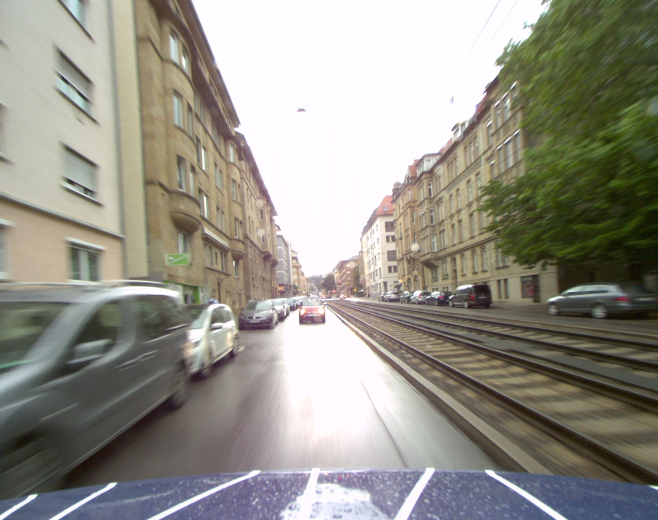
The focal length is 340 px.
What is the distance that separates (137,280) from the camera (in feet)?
48.1

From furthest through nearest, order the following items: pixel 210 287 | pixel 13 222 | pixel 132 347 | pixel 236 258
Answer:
pixel 236 258 → pixel 210 287 → pixel 13 222 → pixel 132 347

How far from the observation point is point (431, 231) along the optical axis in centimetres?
4496

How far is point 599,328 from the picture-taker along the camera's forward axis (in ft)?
35.8

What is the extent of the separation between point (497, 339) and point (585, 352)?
2237mm

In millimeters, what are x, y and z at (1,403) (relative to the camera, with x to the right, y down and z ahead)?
(-2182, 951, 2070)

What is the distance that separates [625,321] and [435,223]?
32.9 metres

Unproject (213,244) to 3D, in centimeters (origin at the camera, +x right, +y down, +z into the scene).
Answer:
(-803, -97, 2334)

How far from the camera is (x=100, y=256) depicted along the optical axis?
1077 centimetres

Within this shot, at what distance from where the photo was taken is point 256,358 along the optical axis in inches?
356

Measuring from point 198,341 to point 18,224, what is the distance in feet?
18.0

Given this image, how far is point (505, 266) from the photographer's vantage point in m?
29.6

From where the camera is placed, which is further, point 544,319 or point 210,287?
point 210,287

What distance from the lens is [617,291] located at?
13.5 metres

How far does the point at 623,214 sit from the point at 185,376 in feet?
61.2

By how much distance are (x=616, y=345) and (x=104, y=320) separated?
10.1 m

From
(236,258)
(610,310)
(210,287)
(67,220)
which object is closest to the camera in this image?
(67,220)

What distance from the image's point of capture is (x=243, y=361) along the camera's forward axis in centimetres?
869

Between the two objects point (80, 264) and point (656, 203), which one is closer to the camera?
point (80, 264)

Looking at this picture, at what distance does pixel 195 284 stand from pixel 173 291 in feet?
11.8

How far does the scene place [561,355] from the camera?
24.0 feet

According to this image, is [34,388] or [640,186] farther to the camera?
[640,186]

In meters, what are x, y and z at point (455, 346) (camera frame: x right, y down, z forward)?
(3.43, 2.39, 9.14)
